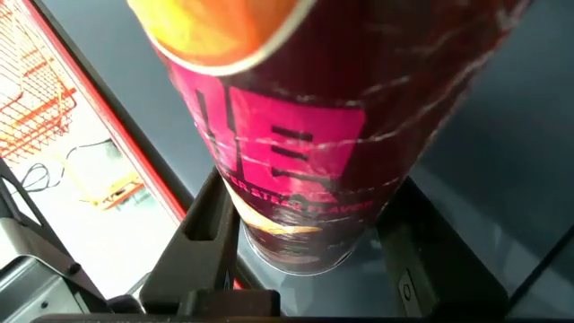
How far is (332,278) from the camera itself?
167 millimetres

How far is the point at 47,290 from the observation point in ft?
0.94

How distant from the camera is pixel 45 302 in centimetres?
28.6

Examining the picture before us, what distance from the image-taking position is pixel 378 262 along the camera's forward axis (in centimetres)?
16.6

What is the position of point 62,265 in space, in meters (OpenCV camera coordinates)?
(-0.234, 0.109, 0.304)

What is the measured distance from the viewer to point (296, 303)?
165 millimetres

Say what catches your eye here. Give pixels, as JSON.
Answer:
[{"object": "can", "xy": [305, 135]}, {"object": "orange wire cart", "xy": [36, 90]}]

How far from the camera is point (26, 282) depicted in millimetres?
281

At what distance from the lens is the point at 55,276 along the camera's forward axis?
0.955 ft

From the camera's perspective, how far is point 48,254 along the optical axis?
0.30m
